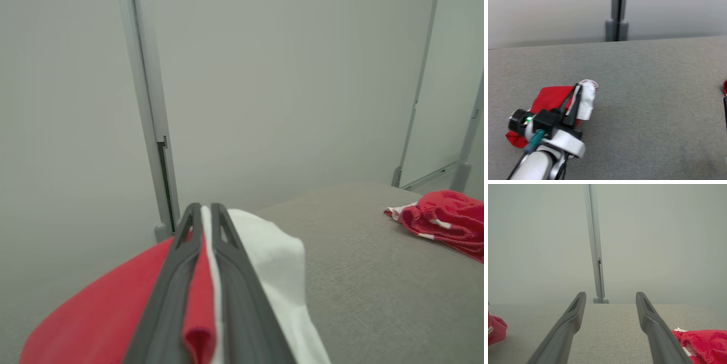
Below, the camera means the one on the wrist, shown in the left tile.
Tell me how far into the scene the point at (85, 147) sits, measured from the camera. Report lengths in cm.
56 centimeters
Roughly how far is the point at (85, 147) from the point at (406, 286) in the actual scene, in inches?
26 inches
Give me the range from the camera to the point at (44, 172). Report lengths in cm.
53 centimeters
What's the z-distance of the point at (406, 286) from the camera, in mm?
327 millimeters
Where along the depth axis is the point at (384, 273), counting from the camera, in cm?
35 centimeters
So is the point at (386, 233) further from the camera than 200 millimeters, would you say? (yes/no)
yes
